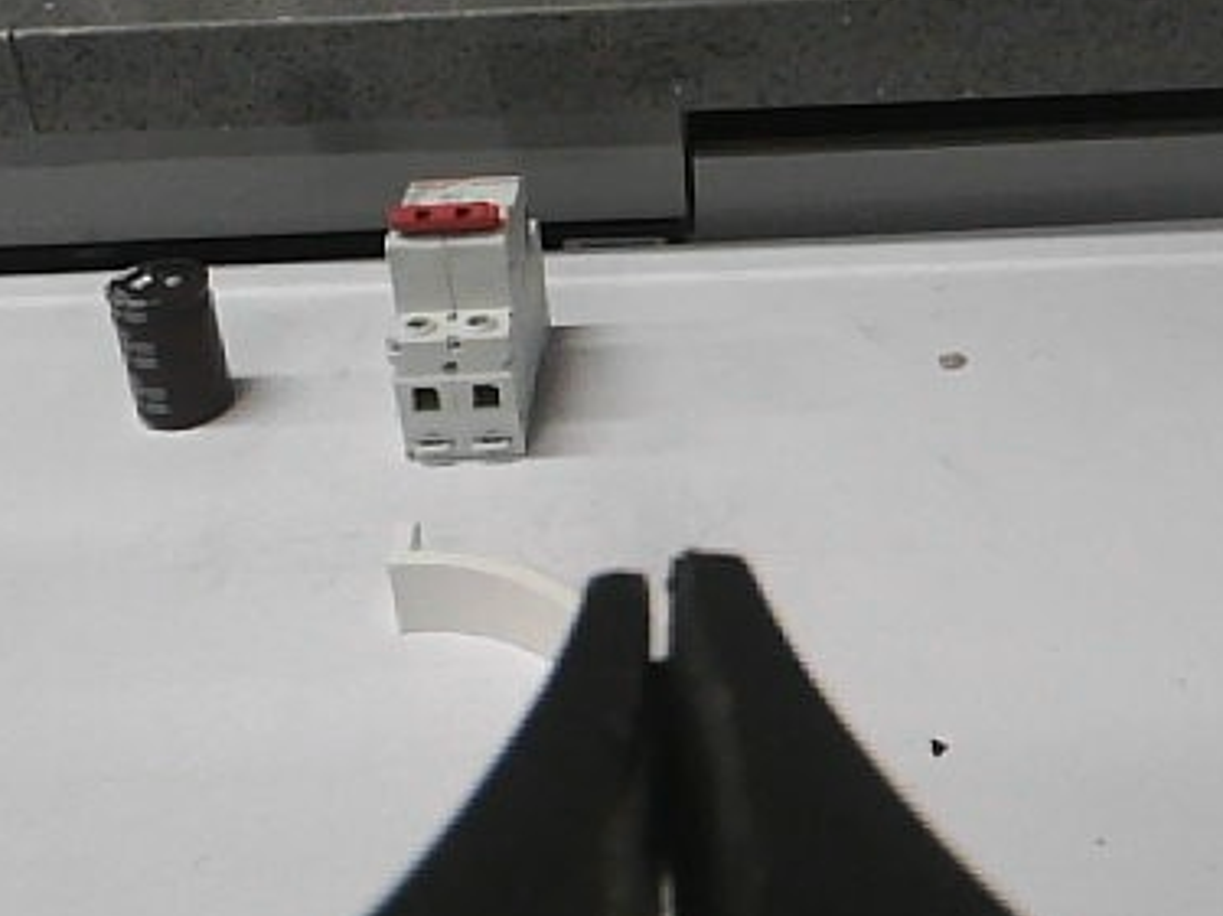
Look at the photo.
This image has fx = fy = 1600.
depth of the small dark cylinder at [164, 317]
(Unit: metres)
0.480
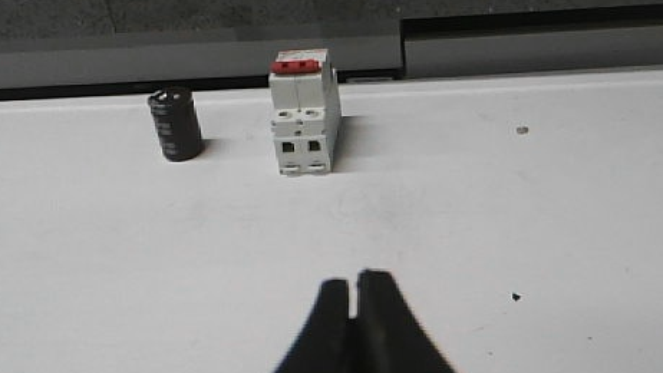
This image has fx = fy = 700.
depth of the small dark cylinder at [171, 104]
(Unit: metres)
0.480
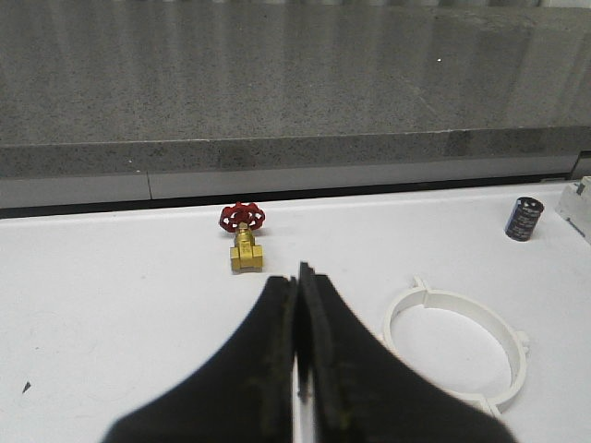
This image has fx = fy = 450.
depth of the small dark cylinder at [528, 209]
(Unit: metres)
0.511
